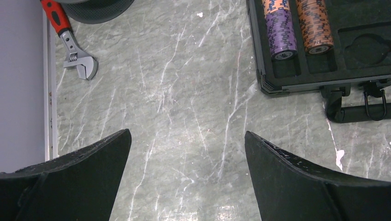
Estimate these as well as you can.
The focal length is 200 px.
the red-handled steel wrench @ [69, 41] approach depth from the jaw tips: 294 mm
required lateral move for the red-handled steel wrench @ [69, 41]: Left
